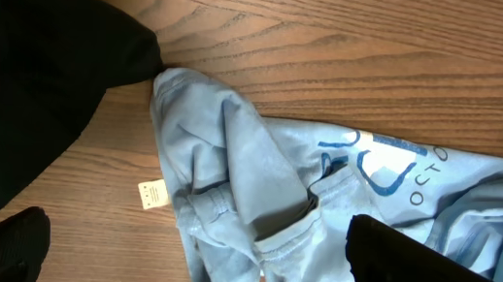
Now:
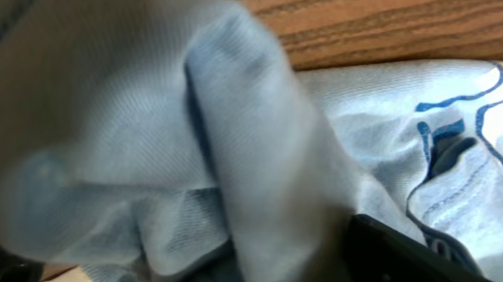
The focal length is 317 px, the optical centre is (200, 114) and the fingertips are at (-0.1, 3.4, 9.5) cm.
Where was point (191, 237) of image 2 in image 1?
[211, 166]
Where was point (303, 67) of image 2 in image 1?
[265, 115]
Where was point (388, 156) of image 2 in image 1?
[306, 164]
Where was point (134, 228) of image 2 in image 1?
[193, 154]
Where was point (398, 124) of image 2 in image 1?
[307, 148]
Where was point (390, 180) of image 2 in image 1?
[304, 174]
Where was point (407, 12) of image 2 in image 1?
[313, 101]
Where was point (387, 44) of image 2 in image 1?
[305, 113]
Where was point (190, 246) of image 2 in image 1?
[211, 169]
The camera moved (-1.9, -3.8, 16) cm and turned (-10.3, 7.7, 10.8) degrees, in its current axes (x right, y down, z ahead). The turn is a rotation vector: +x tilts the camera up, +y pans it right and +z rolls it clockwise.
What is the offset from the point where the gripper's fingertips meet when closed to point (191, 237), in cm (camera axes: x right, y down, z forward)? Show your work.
In image 1: (211, 166)
Lens distortion: small
With the camera's turn undone = (211, 166) rotated by (10.3, -7.7, -10.8) degrees = (173, 110)
Shift in y = 110 - 237 = -127 px
Pixels from centre = 110 - 114 = -4 px
Depth = (focal length * move down - pixels from centre * move ahead) / shift = (317 * (-3.8) - (-4) * 16) / (-127) = (-1204.6 - (-64)) / (-127) = -1140.6 / (-127) = 9.0 cm
Right of the camera = (x - centre x) * depth / focal length = (191 - 200) * 9.0 / 317 = -0.3 cm
Down from the camera = (y - centre y) * depth / focal length = (237 - 114) * 9.0 / 317 = 3.5 cm
Offset = (right, down, depth) - fingertips = (-0.3, 3.5, 9.0) - (-0.1, 3.4, 9.5) = (-0.2, 0.1, -0.5) cm
Between the fingers? yes
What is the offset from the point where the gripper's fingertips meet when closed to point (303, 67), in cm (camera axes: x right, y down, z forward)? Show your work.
In image 1: (265, 115)
Lens distortion: small
With the camera's turn undone = (265, 115) rotated by (10.3, -7.7, -10.8) degrees = (216, 50)
Shift in x = 216 - 303 = -87 px
Pixels from centre = 216 - 200 = 16 px
Depth = (focal length * move right - pixels from centre * move ahead) / shift = (317 * (-1.9) - 16 * 16) / (-87) = (-602.3 - 256) / (-87) = -858.3 / (-87) = 9.9 cm
Right of the camera = (x - centre x) * depth / focal length = (303 - 200) * 9.9 / 317 = 3.2 cm
Down from the camera = (y - centre y) * depth / focal length = (67 - 114) * 9.9 / 317 = -1.5 cm
Offset = (right, down, depth) - fingertips = (3.2, -1.5, 9.9) - (-0.1, 3.4, 9.5) = (3.3, -4.9, 0.4) cm
Between the fingers? no
